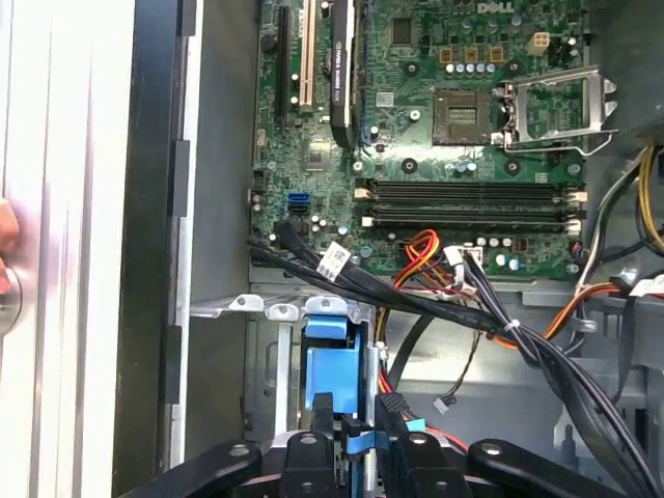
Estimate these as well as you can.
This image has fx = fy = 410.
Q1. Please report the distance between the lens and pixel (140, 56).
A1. In camera coordinates, pixel (140, 56) has a depth of 17 centimetres.

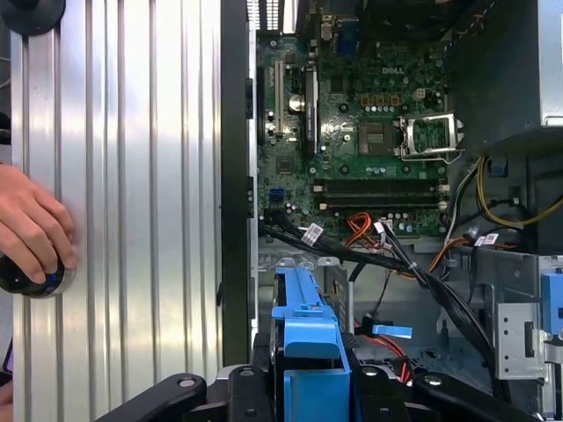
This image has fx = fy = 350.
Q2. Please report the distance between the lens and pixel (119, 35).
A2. In camera coordinates, pixel (119, 35) has a depth of 44 centimetres.

